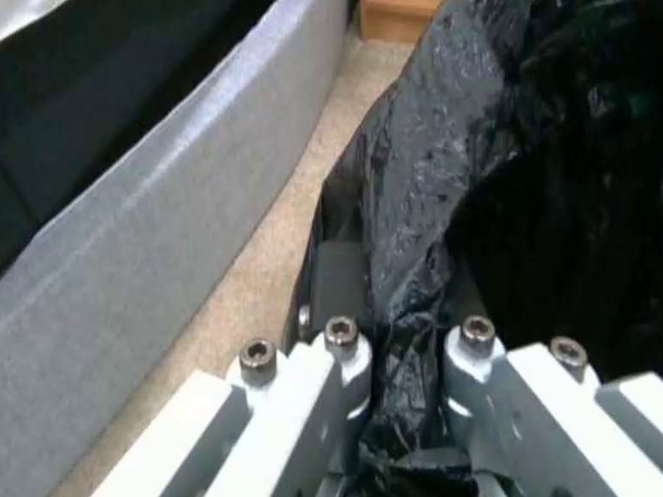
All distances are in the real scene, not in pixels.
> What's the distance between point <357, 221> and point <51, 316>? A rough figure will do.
15 in
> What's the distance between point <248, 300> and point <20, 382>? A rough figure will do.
10 in
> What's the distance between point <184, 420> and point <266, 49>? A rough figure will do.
21 in
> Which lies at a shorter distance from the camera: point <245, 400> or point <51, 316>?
point <245, 400>
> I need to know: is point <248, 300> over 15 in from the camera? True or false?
true
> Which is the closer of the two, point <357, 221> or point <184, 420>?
point <184, 420>
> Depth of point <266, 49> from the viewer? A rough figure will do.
22 in
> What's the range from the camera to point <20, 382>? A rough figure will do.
15 in
